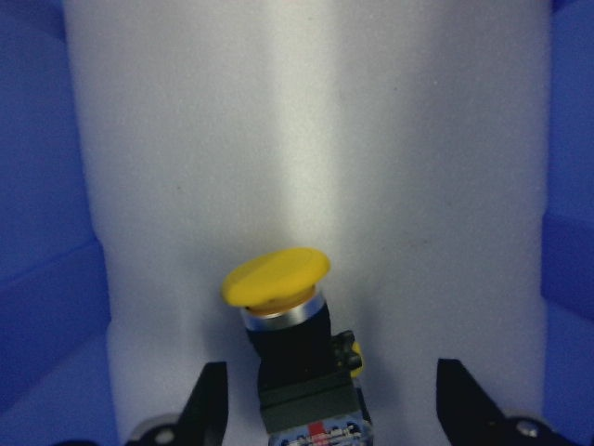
If the wrist camera were aimed at the yellow button near [271, 283], which way should it pan to aim at the foam, right or left?
Options: left | right

right

Mirror the photo across its vertical centre line. From the foam, which way is the yellow button near [271, 283] now, left or right?
Options: right | left

right

